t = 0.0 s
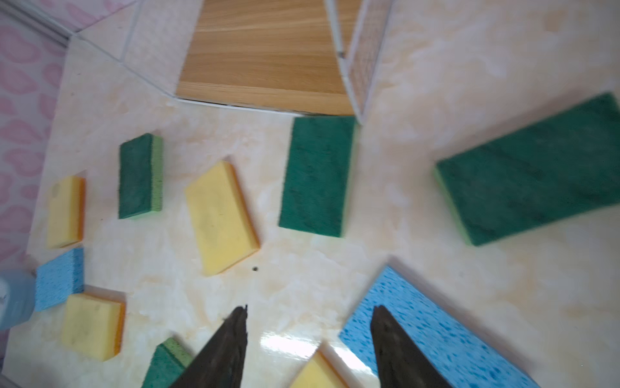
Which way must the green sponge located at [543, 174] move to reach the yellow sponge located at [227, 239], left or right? left
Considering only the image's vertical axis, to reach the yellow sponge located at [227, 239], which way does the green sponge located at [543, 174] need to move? down
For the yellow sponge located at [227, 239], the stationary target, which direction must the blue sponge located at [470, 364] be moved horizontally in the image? left
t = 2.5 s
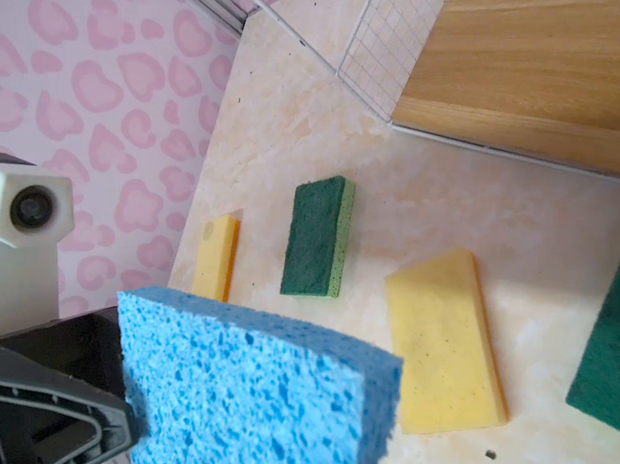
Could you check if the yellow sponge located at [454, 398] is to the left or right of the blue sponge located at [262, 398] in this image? right
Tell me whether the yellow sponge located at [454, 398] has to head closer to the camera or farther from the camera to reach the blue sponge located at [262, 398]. closer
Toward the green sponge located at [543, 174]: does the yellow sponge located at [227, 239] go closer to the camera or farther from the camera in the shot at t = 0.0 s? closer
